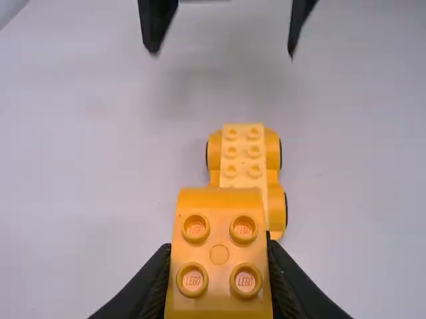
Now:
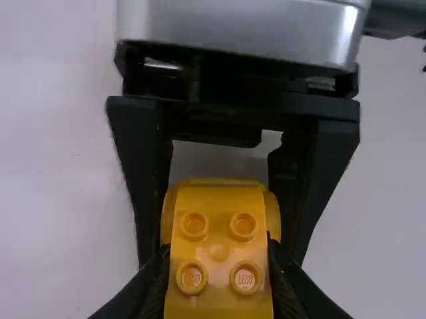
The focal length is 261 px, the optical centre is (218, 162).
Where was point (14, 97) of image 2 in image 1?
[119, 104]
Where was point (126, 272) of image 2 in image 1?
hidden
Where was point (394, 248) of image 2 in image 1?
[389, 172]
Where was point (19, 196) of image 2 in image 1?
[135, 160]
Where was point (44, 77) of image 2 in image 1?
[134, 89]
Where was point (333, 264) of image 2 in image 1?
[343, 184]
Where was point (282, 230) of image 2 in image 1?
moved
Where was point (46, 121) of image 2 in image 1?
[141, 116]
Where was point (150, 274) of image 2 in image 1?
on the gripper
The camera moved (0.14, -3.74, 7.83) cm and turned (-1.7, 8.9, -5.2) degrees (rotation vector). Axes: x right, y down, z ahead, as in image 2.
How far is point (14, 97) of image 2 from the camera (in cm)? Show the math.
In image 1: (119, 104)
Lens distortion: small
Corrected for the turn = (119, 104) rotated by (1.7, -8.9, 5.2) degrees = (75, 80)
Shift in x = 75 - 14 = 61 px
Pixels from centre = 75 - 218 = -143 px
Depth = (focal length * move right - pixels from centre * move ahead) / shift = (261 * 0.14 - (-143) * 7.83) / 61 = (36.54 - (-1119.69)) / 61 = 1156.23 / 61 = 19.0 cm
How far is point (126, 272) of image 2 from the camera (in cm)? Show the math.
In image 1: hidden, so can't triangulate
Depth: about 13.2 cm
